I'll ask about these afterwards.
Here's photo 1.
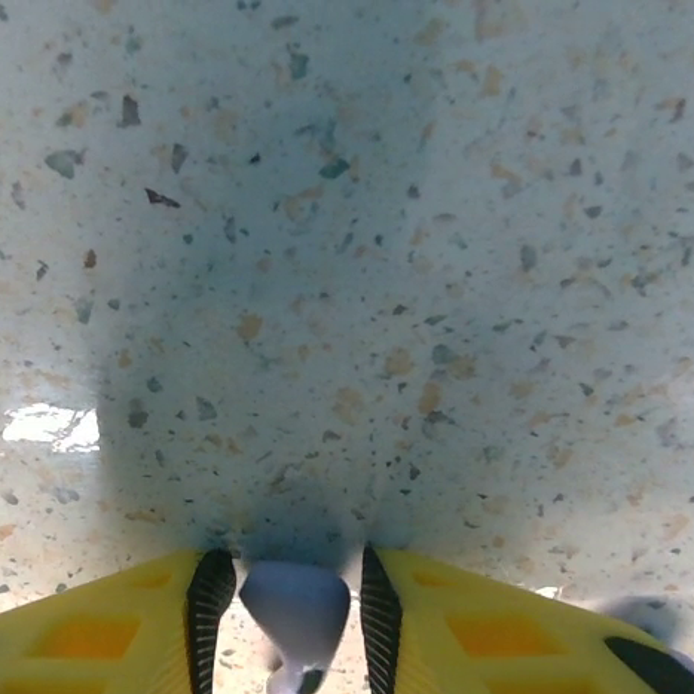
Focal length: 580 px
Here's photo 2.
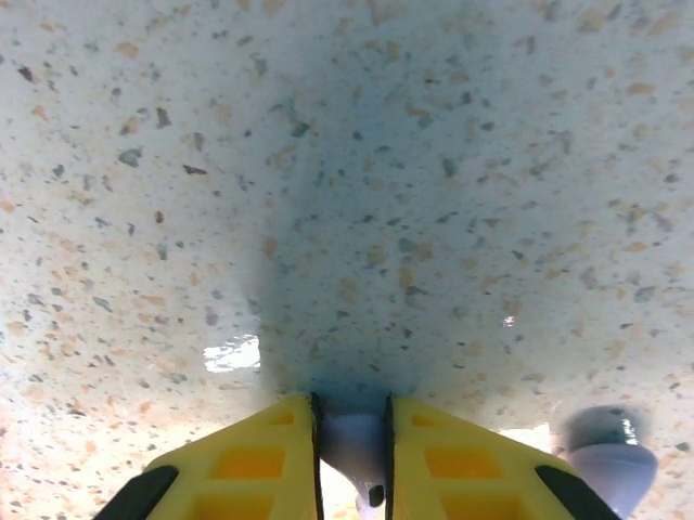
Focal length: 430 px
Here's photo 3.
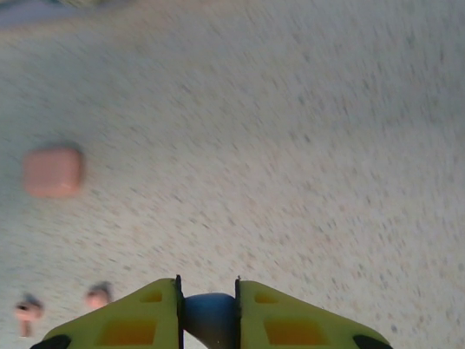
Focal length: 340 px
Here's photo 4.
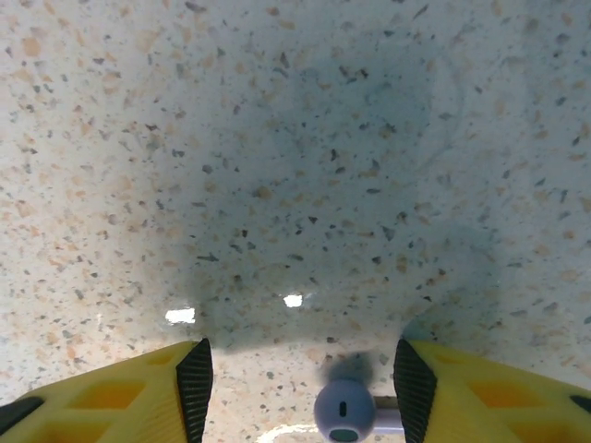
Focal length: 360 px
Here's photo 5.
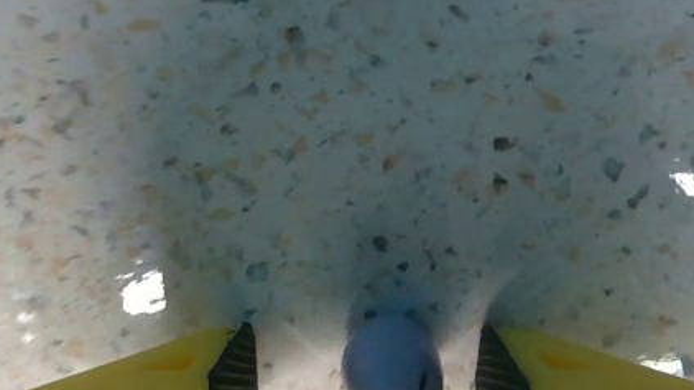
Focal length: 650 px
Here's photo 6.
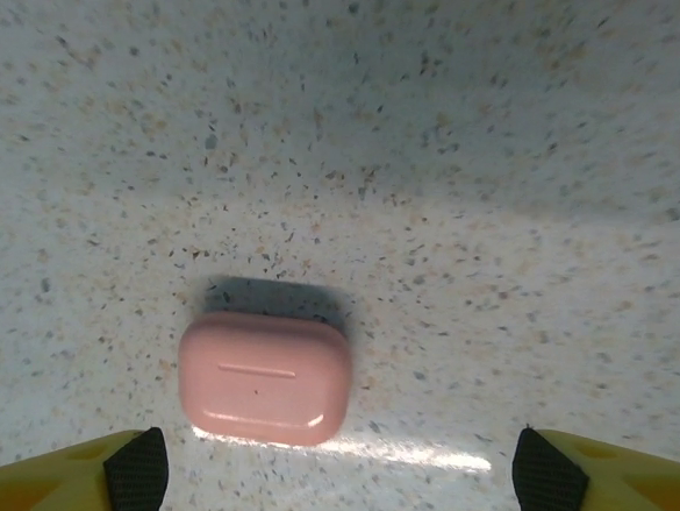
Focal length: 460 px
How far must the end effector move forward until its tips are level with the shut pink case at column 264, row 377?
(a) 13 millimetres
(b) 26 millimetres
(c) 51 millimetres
(c)
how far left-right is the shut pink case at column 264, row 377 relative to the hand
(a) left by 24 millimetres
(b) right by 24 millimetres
(a)
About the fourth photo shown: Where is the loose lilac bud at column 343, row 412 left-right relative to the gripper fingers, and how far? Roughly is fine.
Right by 10 millimetres
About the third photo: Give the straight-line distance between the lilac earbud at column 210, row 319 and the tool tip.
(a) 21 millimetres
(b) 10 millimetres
(b)
